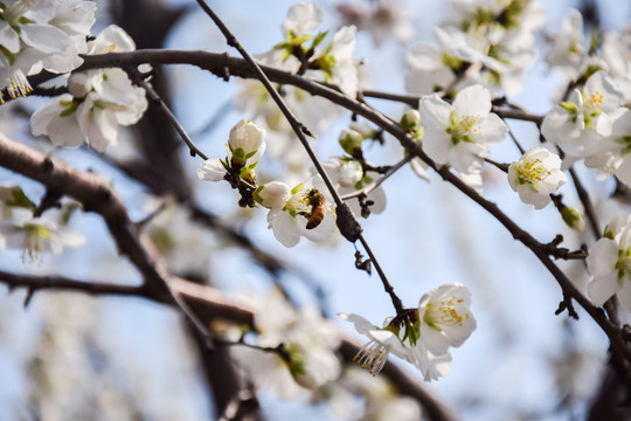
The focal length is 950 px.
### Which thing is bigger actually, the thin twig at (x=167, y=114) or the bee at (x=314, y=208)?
thin twig

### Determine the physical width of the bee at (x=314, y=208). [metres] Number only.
0.007

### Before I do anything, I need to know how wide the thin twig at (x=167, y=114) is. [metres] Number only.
0.002

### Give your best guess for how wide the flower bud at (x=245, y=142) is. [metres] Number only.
0.012

